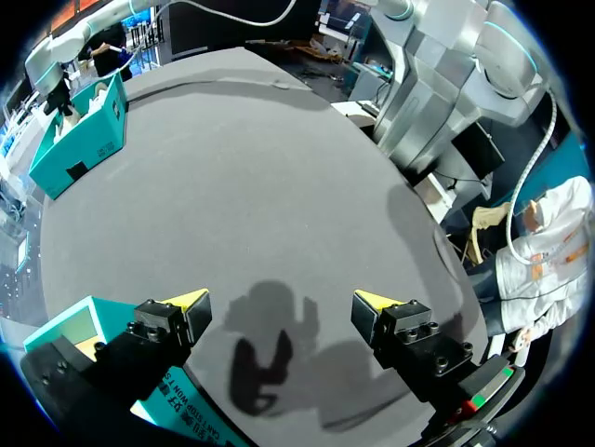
> Is it point (268, 389) or point (328, 230) that's farther from the camera?
1. point (328, 230) 2. point (268, 389)
1.
> Estimate the true distance between point (277, 272) and point (328, 230).
1. 2.3 inches 2. 1.2 inches 3. 4.6 inches 4. 0.6 inches
3.
> How much distance separates the camera from point (330, 160)?
1. 66.8 inches 2. 26.2 inches 3. 16.4 inches 4. 41.8 inches
3.
> At what distance from the camera does point (122, 232) appear?
1. 18.1 inches 2. 10.4 inches 3. 6.0 inches
2.
> distance from point (393, 314) to point (122, 232)?
1. 25.6 inches 2. 41.0 inches 3. 65.6 inches 4. 16.0 inches
4.
> Which one is closer up, point (393, 314) or point (297, 69)?
1. point (393, 314) 2. point (297, 69)
1.
